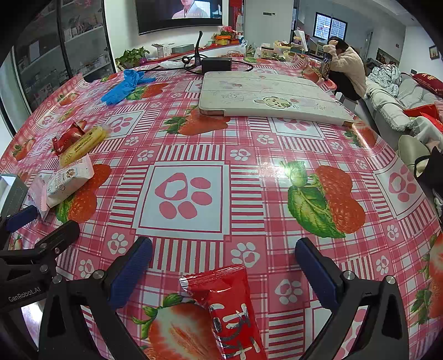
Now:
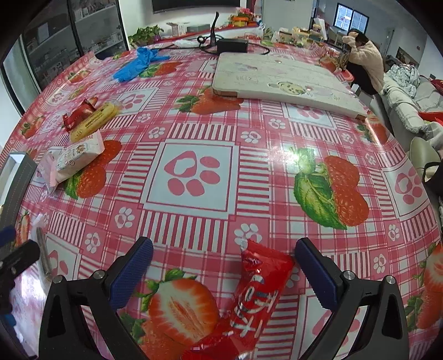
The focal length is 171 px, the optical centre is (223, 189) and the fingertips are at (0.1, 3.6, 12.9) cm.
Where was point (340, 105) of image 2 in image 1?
[326, 114]
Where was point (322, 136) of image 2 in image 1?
[311, 148]
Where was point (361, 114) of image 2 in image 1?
[347, 120]
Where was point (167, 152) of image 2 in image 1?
[157, 175]
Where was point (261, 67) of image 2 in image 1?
[246, 84]
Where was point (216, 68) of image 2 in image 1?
[201, 88]
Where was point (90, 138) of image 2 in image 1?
[80, 162]
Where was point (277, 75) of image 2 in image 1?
[261, 91]
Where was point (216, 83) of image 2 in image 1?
[202, 102]
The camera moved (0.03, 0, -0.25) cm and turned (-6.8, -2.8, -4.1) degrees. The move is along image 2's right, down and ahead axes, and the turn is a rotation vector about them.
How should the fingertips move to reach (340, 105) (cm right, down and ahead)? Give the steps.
Same point in image 1: (326, 114)
Lens distortion: too large to triangulate
Depth ≈ 18.1 cm
Right of the camera ≈ 16.8 cm
Down from the camera ≈ -12.0 cm
Offset = (right, down, depth) - fingertips = (16.8, -12.0, 18.1) - (0.1, 3.6, 12.9) = (16.7, -15.6, 5.2) cm
If I closed now, would that point be between the fingertips? no
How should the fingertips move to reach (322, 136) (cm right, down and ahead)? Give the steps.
Same point in image 1: (311, 148)
Lens distortion: too large to triangulate
Depth ≈ 16.3 cm
Right of the camera ≈ 11.1 cm
Down from the camera ≈ -5.9 cm
Offset = (right, down, depth) - fingertips = (11.1, -5.9, 16.3) - (0.1, 3.6, 12.9) = (11.0, -9.5, 3.4) cm
If I closed now, would that point be between the fingertips? no
